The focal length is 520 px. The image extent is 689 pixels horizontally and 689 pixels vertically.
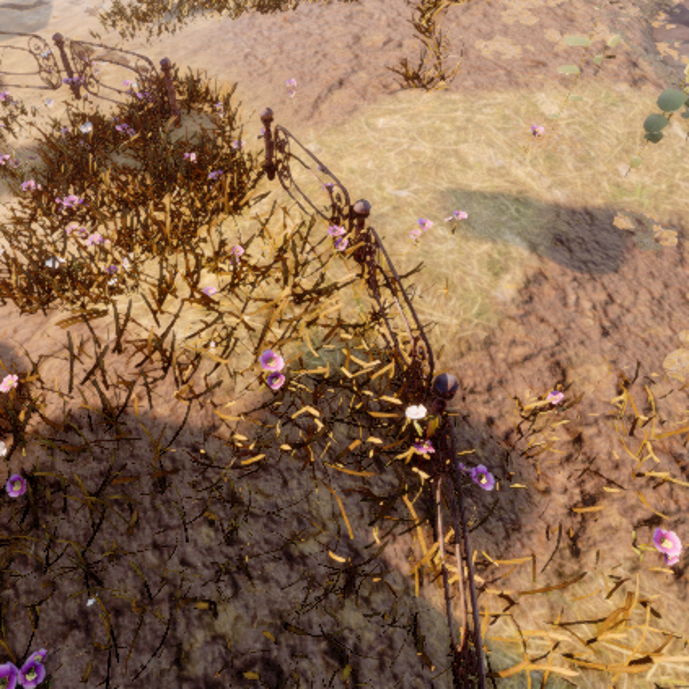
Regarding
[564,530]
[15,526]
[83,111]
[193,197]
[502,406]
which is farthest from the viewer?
[83,111]

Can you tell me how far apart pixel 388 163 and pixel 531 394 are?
3.43 meters

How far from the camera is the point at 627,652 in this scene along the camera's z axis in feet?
12.3

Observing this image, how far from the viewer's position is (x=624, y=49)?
908cm

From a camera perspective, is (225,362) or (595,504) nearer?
(225,362)

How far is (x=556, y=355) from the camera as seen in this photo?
17.5 feet

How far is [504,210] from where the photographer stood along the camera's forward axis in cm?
635

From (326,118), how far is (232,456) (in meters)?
5.61

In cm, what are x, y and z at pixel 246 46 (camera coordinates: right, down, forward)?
(-178, -537, 907)

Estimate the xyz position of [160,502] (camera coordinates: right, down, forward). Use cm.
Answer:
(-126, 107, 345)

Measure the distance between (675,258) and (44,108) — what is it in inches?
350

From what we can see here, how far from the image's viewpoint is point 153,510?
332 cm

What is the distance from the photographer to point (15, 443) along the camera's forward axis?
367 centimetres

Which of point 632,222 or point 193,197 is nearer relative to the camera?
point 193,197

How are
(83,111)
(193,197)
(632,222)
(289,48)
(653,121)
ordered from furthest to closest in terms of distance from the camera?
(289,48) > (83,111) > (632,222) > (653,121) > (193,197)

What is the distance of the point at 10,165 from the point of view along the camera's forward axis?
6.32m

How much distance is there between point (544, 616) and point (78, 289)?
4826 mm

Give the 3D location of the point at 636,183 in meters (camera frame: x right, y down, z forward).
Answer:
(3.73, -2.11, 7.21)

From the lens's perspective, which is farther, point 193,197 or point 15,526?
point 193,197

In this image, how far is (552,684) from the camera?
3.37 meters

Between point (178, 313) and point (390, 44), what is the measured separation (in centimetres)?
722

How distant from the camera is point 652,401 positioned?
4.86m

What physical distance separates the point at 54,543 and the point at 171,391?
1.28 metres
